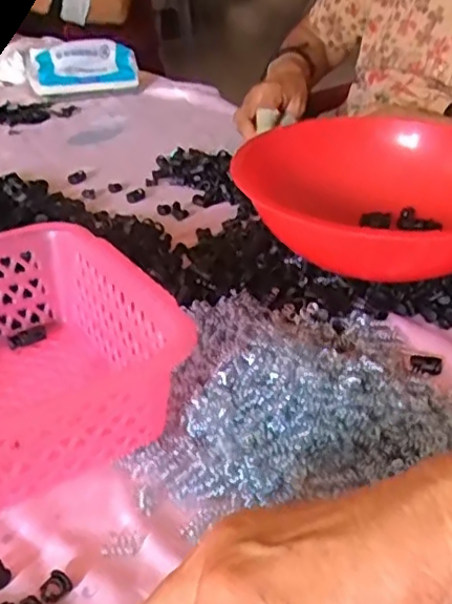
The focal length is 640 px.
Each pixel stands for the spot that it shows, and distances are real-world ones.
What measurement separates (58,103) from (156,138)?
0.234 m

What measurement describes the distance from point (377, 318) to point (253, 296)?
99mm

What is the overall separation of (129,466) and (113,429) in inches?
1.57

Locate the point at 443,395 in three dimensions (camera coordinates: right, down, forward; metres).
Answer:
(0.143, 0.061, 0.408)

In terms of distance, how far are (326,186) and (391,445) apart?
0.307m

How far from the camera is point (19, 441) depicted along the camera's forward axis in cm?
32.2

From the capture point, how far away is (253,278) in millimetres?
522

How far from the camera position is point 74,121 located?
964 millimetres

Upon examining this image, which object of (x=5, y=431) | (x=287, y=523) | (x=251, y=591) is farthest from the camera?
(x=5, y=431)

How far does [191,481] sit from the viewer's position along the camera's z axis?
0.365 meters

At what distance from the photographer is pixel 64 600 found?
1.030 feet

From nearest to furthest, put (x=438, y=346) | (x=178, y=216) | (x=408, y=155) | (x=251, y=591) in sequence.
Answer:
(x=251, y=591) → (x=438, y=346) → (x=408, y=155) → (x=178, y=216)

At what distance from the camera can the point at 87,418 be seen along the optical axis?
1.106 feet

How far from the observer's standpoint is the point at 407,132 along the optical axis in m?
0.575

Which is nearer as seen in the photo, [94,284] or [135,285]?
[135,285]

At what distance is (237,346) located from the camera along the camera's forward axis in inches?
16.97

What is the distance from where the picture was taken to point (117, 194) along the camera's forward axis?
28.73 inches

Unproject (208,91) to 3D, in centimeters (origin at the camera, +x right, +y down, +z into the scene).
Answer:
(-2.7, -34.2, 108.2)

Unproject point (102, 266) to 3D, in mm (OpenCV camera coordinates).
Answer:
(-83, -23, 447)

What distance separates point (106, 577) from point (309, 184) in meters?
0.404

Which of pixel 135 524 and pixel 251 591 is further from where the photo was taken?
pixel 135 524

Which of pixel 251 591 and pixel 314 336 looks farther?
pixel 314 336

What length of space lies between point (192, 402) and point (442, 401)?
161 millimetres
